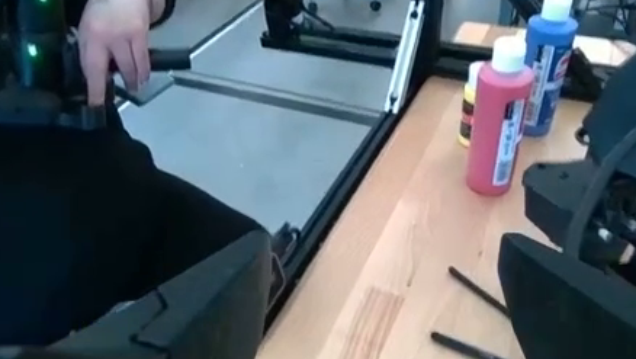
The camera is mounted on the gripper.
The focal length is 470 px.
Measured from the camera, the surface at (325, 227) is 0.48 m away.
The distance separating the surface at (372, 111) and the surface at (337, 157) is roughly 0.35 m.
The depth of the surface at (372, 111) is 2.06 m.
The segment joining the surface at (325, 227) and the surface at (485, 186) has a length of 0.17 m.
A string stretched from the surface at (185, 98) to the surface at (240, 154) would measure 0.58 m.
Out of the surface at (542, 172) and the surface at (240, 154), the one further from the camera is the surface at (240, 154).
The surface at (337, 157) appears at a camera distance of 1.83 m.
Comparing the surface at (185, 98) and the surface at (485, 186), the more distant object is the surface at (185, 98).
